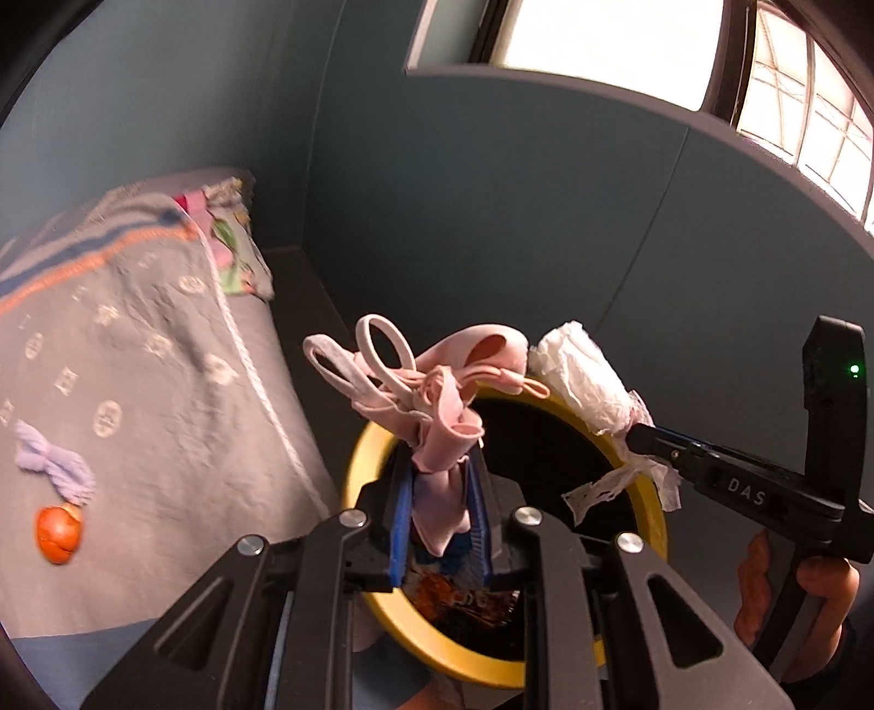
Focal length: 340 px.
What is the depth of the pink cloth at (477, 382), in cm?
11.0
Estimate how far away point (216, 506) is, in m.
0.214
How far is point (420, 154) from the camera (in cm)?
61.9
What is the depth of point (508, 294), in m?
0.522
